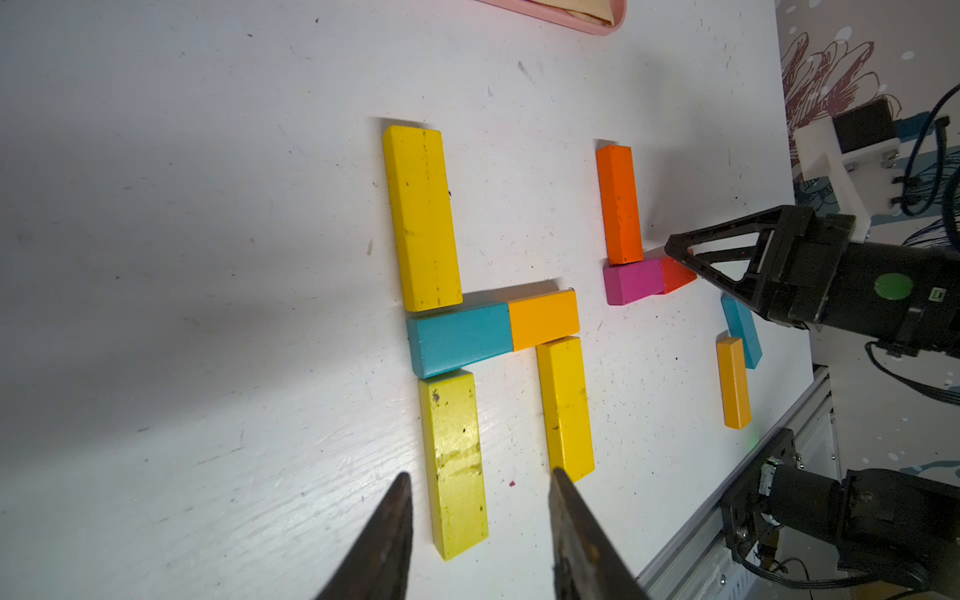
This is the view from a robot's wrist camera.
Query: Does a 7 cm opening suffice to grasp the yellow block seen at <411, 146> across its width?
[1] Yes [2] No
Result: [1]
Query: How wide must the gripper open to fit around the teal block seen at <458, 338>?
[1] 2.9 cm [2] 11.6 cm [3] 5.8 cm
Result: [1]
